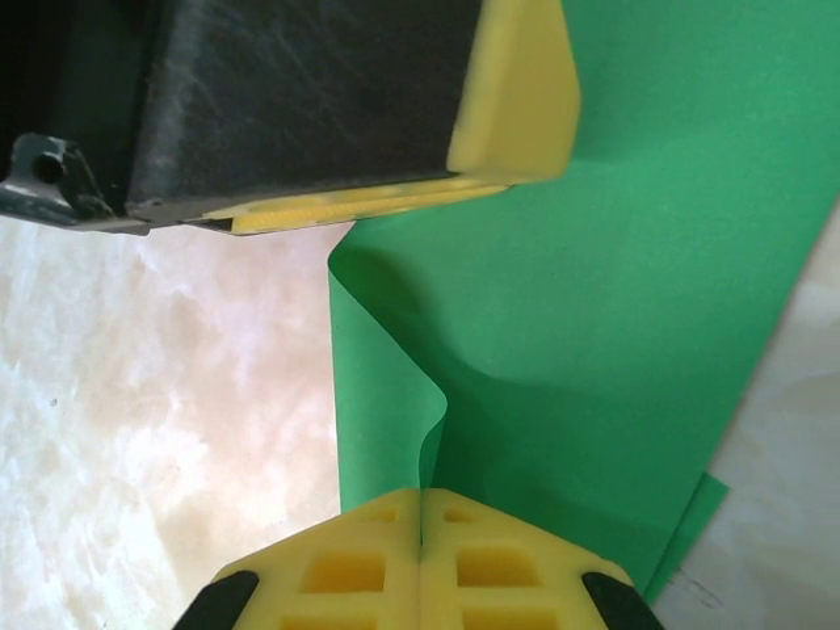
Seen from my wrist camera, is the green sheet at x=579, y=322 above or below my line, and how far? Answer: up: 2.7 cm
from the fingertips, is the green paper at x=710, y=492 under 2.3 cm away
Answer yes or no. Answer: no
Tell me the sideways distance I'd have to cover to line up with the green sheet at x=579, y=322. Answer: right: 3.1 cm
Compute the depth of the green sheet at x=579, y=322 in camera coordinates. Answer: 10.3 cm
